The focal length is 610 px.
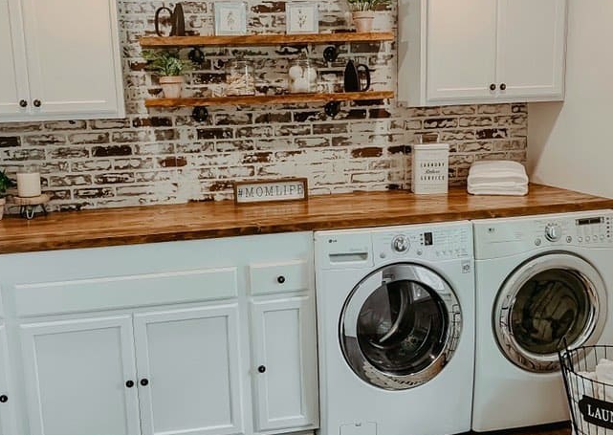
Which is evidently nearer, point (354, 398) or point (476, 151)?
point (354, 398)

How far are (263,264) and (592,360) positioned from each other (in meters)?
1.55

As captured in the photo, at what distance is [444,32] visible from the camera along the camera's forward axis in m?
2.91

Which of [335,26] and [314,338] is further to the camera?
[335,26]

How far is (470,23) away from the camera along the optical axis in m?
2.93

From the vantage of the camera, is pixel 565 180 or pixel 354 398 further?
pixel 565 180

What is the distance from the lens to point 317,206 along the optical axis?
2.85 metres

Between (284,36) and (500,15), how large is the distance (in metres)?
1.05

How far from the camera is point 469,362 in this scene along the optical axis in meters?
2.71

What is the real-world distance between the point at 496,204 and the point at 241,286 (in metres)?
1.21

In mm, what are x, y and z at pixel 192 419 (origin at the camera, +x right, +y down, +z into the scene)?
(-478, 844, 2578)

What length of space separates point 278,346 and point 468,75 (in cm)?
157

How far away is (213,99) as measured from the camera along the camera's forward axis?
279cm

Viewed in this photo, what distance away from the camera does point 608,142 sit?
2825 millimetres

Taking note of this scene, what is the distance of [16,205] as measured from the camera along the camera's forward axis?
2752 mm

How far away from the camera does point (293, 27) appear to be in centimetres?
290

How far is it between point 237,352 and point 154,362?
34 centimetres

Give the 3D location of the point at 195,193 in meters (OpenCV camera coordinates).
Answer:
(-0.56, -0.12, 3.07)

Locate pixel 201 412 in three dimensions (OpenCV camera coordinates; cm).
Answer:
(-44, 82, 258)

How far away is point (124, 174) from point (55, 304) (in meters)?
0.83

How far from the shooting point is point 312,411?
2684 mm
